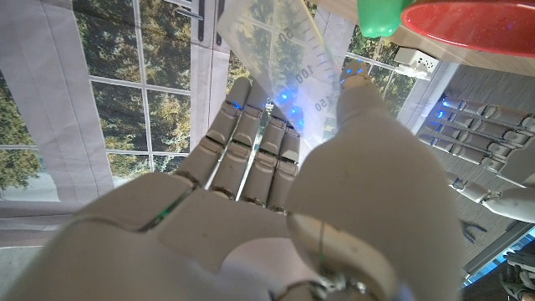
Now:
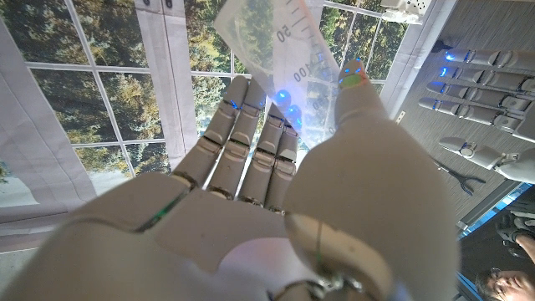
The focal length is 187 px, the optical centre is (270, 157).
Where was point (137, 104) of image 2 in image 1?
[172, 120]
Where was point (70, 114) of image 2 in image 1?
[112, 123]
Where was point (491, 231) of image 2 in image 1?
[494, 282]
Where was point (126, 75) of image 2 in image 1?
[169, 95]
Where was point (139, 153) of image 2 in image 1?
[163, 164]
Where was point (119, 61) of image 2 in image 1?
[166, 82]
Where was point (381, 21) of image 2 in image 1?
[393, 73]
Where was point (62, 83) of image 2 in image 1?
[113, 95]
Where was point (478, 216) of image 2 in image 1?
[479, 266]
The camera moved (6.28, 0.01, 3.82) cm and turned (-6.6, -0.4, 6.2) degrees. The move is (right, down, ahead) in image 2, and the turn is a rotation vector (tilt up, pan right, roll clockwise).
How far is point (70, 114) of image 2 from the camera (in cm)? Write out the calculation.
In image 1: (112, 123)
Lens distortion: small
Without the rotation = (112, 123) rotated by (6.6, 0.4, -6.2) degrees = (107, 118)
Disparity in x = 107 - 70 = 37 px
Pixels from centre = 107 - 270 = -163 px
Depth = (focal length · move right - pixels from centre · move ahead) / disparity = (187 · 6.28 - (-163) · 3.82) / 37 = (1174.36 - (-622.66)) / 37 = 1797.02 / 37 = 48.6 cm
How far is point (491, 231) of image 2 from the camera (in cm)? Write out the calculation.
In image 1: (494, 282)
Lens distortion: small, but non-square pixels can throw off triangulation
Estimated depth ≈ 135.6 cm
